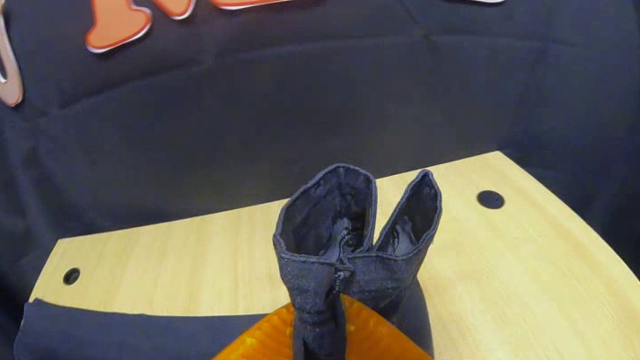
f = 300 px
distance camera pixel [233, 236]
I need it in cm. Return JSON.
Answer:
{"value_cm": 49.5}
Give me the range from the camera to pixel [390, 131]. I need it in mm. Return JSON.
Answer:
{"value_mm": 499}
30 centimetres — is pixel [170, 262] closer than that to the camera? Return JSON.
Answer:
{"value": false}
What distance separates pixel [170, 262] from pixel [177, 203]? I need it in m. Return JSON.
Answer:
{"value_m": 0.144}
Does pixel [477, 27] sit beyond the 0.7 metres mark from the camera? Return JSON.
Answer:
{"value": false}
